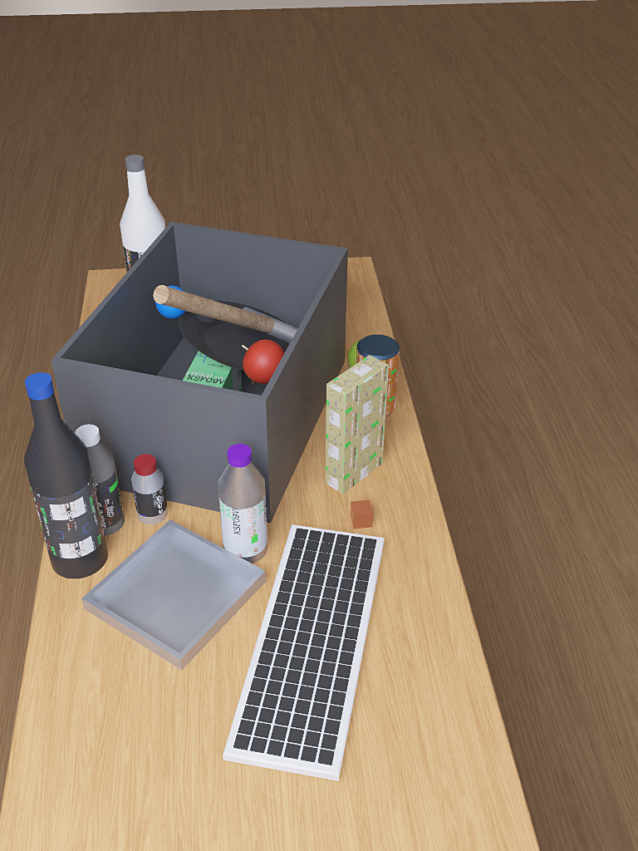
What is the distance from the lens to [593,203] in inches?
141.06

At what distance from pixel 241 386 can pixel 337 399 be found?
0.964 ft

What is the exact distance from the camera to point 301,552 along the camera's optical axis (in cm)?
126.7

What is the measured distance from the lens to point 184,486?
133.4 cm

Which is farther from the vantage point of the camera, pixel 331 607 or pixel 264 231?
pixel 264 231

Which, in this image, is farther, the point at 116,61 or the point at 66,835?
the point at 116,61

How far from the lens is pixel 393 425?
4.904 feet

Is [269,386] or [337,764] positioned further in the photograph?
[269,386]

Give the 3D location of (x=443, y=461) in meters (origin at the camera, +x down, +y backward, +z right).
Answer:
(0.094, -2.466, 0.324)

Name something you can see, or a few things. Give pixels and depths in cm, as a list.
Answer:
- tray [174, 592]: 123.0 cm
- bottle [62, 487]: 114.6 cm

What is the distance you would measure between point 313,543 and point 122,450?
0.30 m

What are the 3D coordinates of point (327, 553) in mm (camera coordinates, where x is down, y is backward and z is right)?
(172, -1264, 12)

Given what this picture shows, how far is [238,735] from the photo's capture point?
105.7cm

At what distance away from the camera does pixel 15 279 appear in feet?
10.31

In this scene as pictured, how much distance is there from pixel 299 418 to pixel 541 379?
152.0 centimetres

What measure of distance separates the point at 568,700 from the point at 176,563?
1.02 metres

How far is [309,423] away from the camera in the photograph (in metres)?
1.45

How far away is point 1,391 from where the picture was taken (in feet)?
8.81
